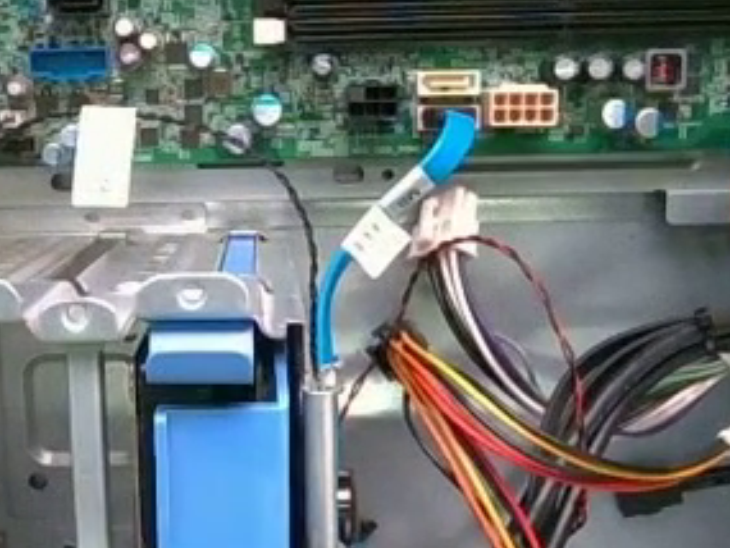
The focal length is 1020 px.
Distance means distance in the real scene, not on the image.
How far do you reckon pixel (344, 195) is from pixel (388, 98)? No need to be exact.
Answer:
38 millimeters.
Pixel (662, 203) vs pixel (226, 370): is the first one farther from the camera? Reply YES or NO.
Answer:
YES.
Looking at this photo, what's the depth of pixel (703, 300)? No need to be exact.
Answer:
321 millimeters.
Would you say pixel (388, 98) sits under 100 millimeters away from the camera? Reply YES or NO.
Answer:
NO.
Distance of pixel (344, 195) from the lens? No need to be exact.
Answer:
303 millimeters.
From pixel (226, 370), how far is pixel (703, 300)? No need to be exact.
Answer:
209 millimeters.
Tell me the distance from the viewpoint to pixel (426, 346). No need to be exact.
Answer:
290 millimeters.
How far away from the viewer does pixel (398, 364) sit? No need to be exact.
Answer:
272 millimeters.
